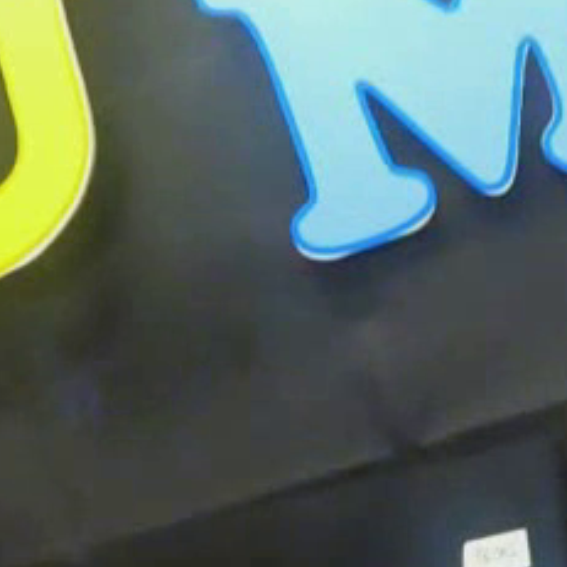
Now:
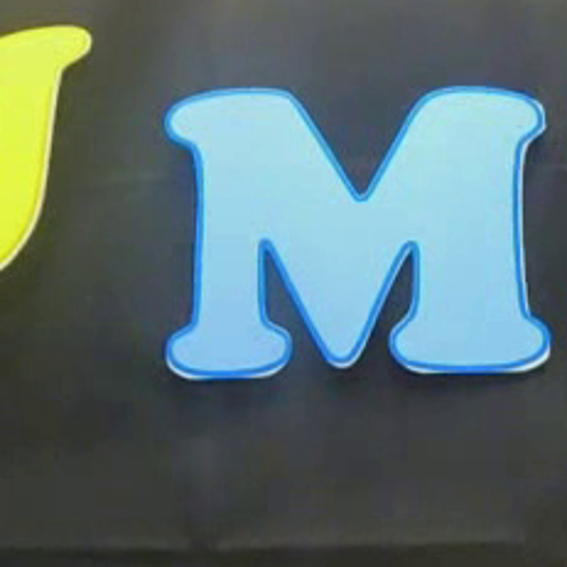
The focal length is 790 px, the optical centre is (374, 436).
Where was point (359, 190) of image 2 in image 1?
[444, 0]
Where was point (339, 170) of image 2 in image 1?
out of view
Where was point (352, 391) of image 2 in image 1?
[519, 219]
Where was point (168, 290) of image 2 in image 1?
[270, 171]
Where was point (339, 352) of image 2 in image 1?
[491, 177]
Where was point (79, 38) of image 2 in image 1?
out of view
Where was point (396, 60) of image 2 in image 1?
out of view
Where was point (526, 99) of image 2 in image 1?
out of view
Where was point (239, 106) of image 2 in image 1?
out of view
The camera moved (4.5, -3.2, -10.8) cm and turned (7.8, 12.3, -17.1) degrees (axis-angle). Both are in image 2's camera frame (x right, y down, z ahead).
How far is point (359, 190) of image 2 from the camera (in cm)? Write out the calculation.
In image 1: (444, 0)
Lens distortion: too large to triangulate
Depth ≈ 66.1 cm
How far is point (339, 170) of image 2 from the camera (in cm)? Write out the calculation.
In image 1: out of view, so can't triangulate
Depth ≈ 65.9 cm
